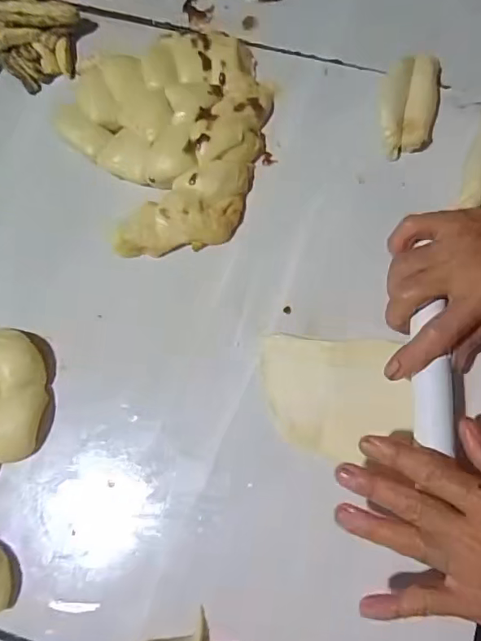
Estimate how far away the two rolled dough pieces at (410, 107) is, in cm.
40.9
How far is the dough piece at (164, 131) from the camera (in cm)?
41.1
